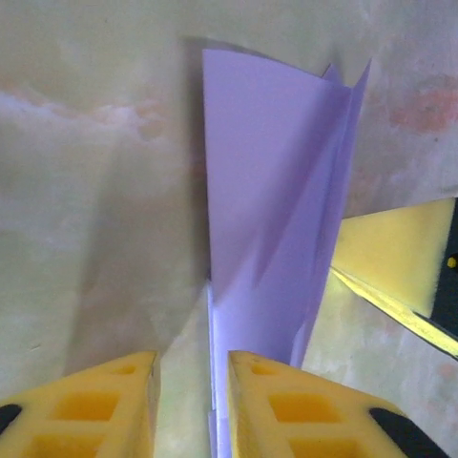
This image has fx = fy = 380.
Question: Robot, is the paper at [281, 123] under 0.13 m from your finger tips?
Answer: Yes.

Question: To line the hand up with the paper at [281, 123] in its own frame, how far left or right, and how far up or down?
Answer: 0.026 m right, 0.044 m up.

